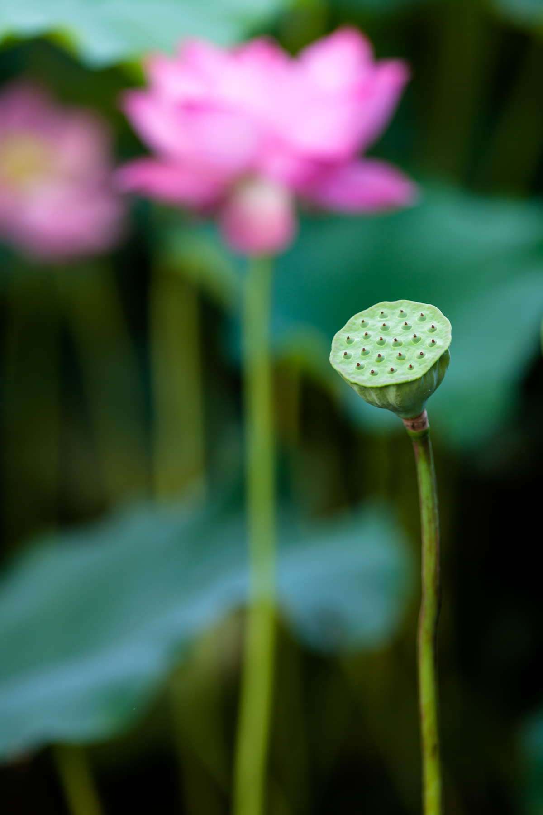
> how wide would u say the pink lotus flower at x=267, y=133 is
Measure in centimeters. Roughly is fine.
about 20 centimeters
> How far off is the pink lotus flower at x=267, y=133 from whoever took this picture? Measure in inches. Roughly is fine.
about 35 inches
